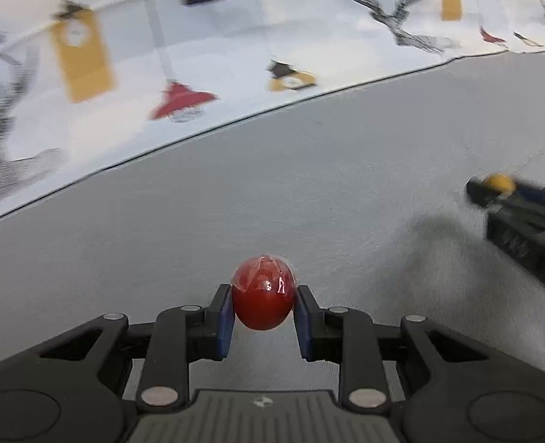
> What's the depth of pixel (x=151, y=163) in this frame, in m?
0.341 metres.
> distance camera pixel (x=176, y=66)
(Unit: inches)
15.9 inches.
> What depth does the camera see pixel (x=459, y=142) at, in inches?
13.7 inches.
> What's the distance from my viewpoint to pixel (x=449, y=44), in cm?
48.1 centimetres.
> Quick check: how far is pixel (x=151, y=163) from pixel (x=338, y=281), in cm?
21.7 centimetres.
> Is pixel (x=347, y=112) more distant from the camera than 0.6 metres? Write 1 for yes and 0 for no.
0
